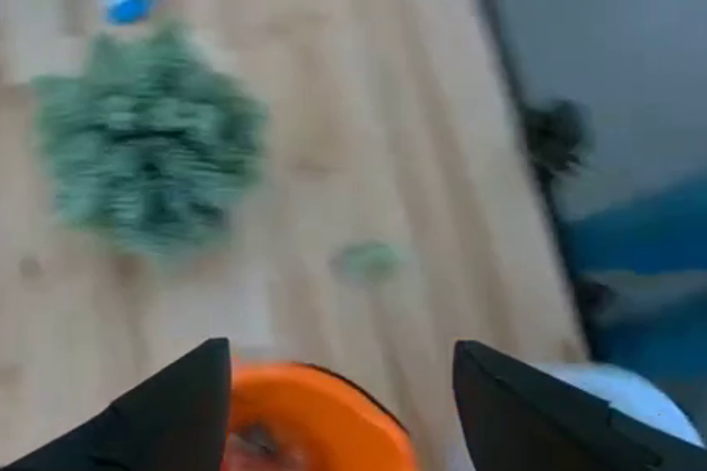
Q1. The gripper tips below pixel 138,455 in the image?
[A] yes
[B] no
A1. [B]

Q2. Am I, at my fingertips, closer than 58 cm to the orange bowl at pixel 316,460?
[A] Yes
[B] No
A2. [A]

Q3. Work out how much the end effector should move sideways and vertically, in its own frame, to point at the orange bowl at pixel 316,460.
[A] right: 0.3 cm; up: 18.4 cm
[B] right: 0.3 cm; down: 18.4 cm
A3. [B]

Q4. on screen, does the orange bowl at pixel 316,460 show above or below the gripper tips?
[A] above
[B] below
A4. [B]

